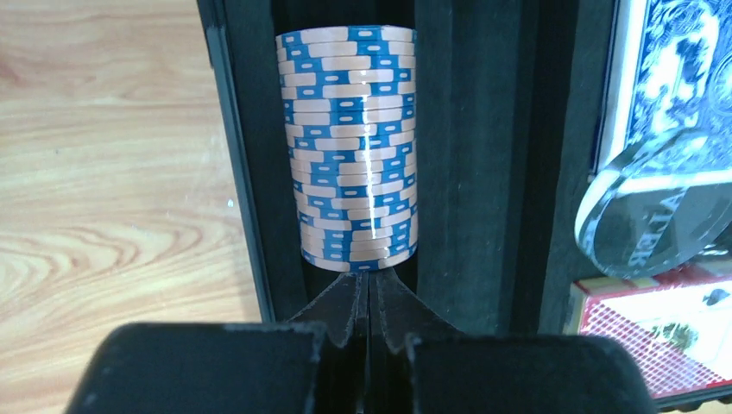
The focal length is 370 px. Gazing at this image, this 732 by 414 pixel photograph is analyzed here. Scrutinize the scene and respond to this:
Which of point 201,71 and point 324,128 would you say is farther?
point 201,71

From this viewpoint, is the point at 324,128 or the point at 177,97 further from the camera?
the point at 177,97

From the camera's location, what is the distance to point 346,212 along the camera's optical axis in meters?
0.108

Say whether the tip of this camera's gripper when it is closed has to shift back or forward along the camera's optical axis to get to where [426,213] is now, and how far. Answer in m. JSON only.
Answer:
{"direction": "back", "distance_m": 0.022}

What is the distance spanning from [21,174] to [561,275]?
0.721 ft

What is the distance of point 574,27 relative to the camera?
0.376 feet

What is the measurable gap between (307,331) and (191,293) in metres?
0.171

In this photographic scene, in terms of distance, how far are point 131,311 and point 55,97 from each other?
0.327 ft

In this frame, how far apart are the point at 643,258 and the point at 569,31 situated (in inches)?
3.42

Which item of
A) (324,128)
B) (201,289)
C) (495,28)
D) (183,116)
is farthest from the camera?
(201,289)

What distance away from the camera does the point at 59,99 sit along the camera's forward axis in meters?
0.142

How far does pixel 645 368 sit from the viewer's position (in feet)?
0.530

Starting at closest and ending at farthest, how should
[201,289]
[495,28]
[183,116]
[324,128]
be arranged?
1. [324,128]
2. [495,28]
3. [183,116]
4. [201,289]

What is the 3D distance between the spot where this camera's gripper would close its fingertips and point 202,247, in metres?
0.081

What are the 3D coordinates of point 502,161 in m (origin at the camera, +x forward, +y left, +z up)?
(0.148, -0.052, 0.019)

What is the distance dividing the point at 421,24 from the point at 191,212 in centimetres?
12.5

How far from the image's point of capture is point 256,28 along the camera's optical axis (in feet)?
0.330

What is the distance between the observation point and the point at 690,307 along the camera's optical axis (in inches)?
5.96

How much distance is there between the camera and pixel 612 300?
143 mm

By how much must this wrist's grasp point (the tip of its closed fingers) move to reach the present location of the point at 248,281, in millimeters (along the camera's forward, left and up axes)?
(33, 60, -17)

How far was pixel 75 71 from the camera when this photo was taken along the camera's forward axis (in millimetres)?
140

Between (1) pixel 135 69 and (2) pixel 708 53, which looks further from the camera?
(1) pixel 135 69

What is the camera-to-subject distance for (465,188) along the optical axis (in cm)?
15.0

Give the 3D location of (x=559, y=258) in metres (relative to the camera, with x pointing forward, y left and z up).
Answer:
(0.143, -0.072, -0.018)

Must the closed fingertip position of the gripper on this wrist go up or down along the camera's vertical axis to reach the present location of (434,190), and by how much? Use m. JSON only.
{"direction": "up", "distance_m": 0.024}

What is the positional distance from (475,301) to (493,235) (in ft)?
0.109

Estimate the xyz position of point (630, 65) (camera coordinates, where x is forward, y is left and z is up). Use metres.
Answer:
(0.114, -0.080, 0.045)
